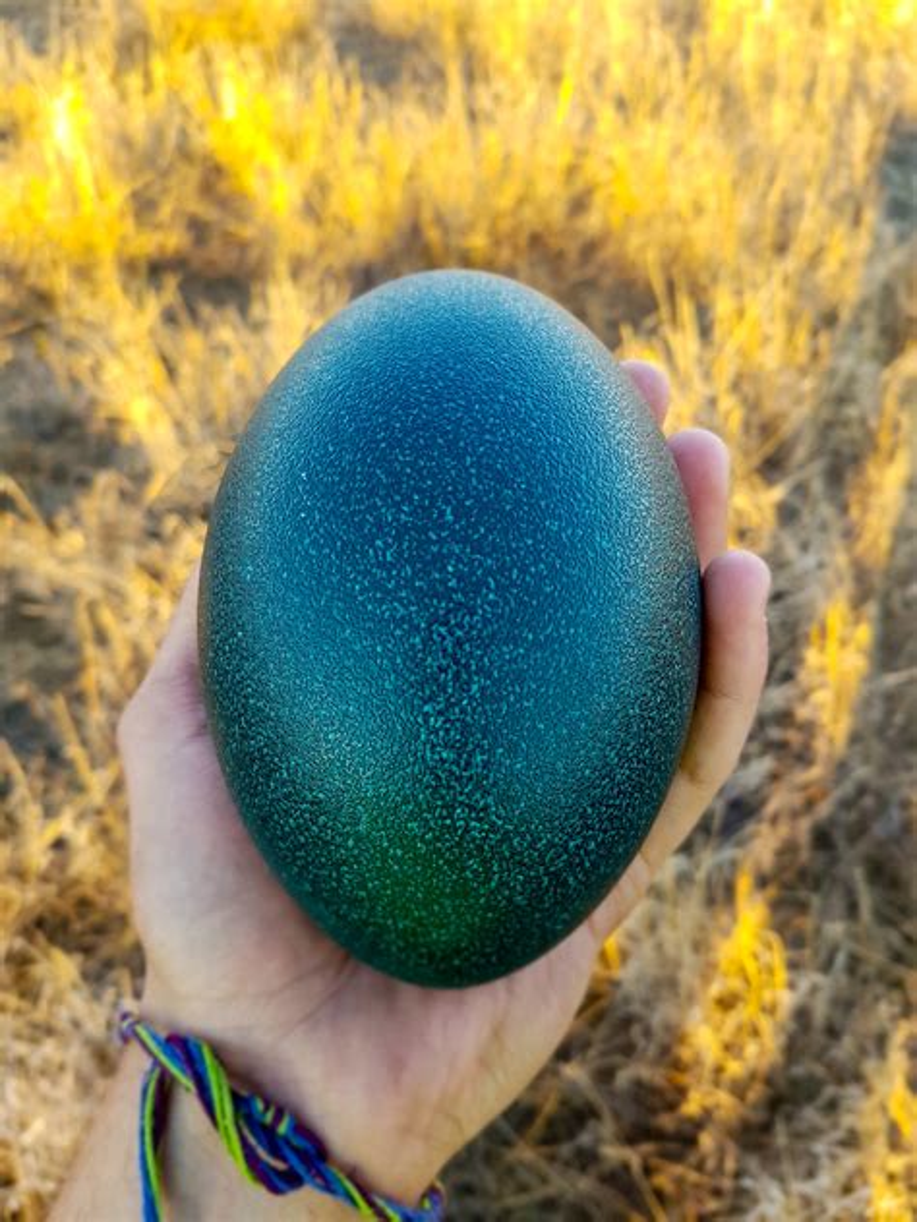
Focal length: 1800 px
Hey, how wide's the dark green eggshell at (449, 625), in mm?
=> 90
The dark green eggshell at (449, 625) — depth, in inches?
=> 12.2
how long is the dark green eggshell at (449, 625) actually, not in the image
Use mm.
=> 128
